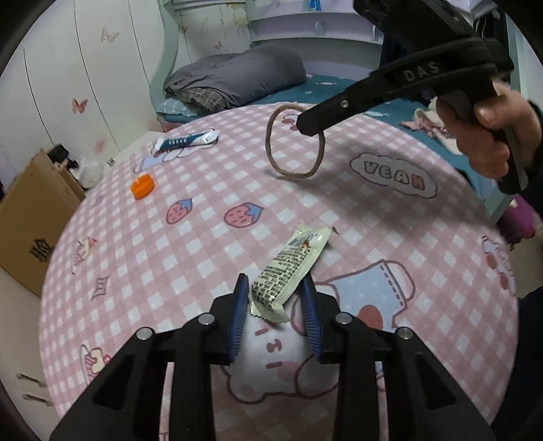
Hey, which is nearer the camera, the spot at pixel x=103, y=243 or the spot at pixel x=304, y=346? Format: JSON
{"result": "spot at pixel x=304, y=346"}
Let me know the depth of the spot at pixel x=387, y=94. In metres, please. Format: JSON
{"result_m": 0.085}
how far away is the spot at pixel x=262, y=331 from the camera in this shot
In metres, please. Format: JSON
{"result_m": 0.113}
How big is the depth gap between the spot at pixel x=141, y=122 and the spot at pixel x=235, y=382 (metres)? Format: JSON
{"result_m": 1.060}
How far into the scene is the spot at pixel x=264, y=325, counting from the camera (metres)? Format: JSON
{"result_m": 0.115}
